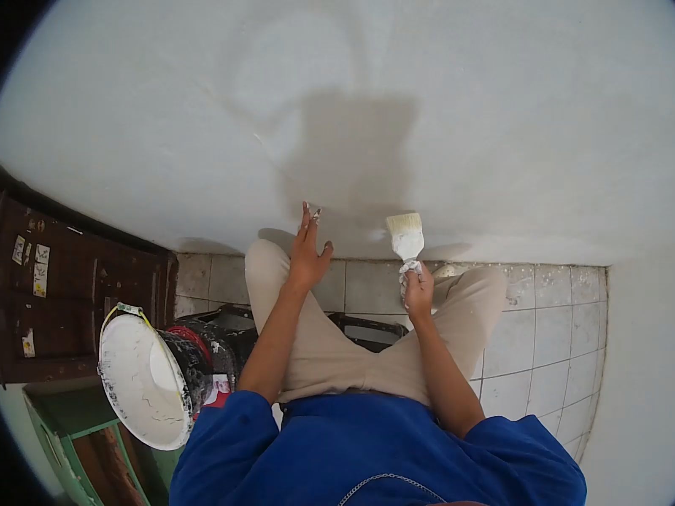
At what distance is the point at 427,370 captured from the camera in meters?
0.42

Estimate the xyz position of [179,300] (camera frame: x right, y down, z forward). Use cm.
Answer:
(-76.8, 22.7, 106.6)

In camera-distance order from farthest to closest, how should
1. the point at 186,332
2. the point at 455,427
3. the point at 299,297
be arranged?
1. the point at 186,332
2. the point at 299,297
3. the point at 455,427

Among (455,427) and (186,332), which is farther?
(186,332)

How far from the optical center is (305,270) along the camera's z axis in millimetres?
490

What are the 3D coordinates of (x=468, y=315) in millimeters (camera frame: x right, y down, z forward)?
(279, 137, 493)

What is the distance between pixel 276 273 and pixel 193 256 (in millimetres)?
797

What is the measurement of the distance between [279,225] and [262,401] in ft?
1.45

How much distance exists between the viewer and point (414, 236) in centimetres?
48.3

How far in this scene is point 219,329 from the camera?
2.149 feet

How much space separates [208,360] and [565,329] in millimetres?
1586

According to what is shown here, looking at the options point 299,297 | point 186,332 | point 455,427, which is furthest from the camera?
point 186,332

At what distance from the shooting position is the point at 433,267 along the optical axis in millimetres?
1056

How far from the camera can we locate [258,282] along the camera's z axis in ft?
1.73

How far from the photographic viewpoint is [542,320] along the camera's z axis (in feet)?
3.14

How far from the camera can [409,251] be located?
48.9 cm

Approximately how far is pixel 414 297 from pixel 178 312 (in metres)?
1.12

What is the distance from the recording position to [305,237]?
507 millimetres

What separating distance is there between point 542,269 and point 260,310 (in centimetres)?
130.7

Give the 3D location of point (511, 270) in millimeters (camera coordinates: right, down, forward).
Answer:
(817, 88, 1022)

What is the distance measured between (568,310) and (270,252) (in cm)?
148.2
